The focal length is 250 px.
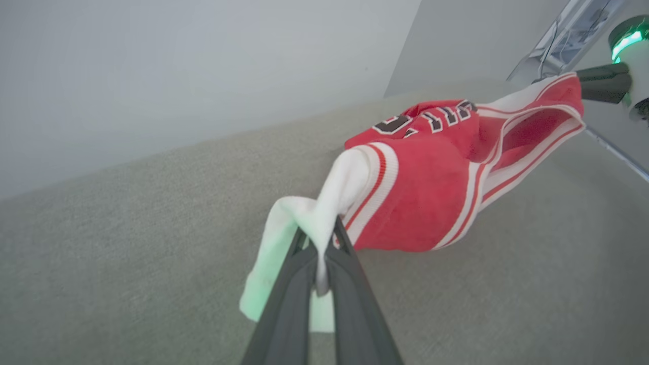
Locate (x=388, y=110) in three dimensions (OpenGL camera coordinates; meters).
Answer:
(0.095, 0.095, -0.363)

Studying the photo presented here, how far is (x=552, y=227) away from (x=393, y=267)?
20.1 cm

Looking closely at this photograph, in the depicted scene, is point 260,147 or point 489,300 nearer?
point 489,300

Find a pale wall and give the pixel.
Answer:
(202, 75)

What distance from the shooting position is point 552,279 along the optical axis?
230mm

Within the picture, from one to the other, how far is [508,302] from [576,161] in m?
0.28

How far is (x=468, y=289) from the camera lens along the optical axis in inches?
8.36

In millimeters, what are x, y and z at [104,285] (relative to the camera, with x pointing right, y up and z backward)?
(-170, -86, -184)

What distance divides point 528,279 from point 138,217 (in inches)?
14.44

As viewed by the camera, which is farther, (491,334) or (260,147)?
(260,147)

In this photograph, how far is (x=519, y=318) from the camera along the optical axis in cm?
20.6

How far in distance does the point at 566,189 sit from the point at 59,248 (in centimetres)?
54.4

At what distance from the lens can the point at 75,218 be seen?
0.705 ft

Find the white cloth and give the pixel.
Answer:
[324,213]

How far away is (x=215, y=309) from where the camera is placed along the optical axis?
0.18m

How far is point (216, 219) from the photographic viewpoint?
8.95 inches

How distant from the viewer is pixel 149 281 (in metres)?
0.19

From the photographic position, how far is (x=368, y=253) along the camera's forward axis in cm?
21.9
